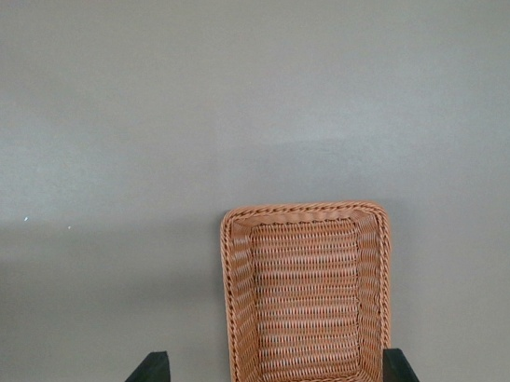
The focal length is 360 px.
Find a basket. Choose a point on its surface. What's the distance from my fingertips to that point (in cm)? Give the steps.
Where the fingertips would meet: pixel (276, 356), depth ≈ 16.4 cm
Basket: pixel (305, 266), depth ≈ 57.6 cm
Forward = object depth − fingertip depth = 57.6 − 16.4 = 41.2 cm
Right of the fingertips ≈ 1.8 cm
Down from the fingertips ≈ 0.5 cm
Distance = √(forward² + right² + down²) = √(41.2² + 1.8² + 0.5²) = 41.2 cm
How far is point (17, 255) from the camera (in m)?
0.570
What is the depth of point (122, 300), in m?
0.587
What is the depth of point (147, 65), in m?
0.540
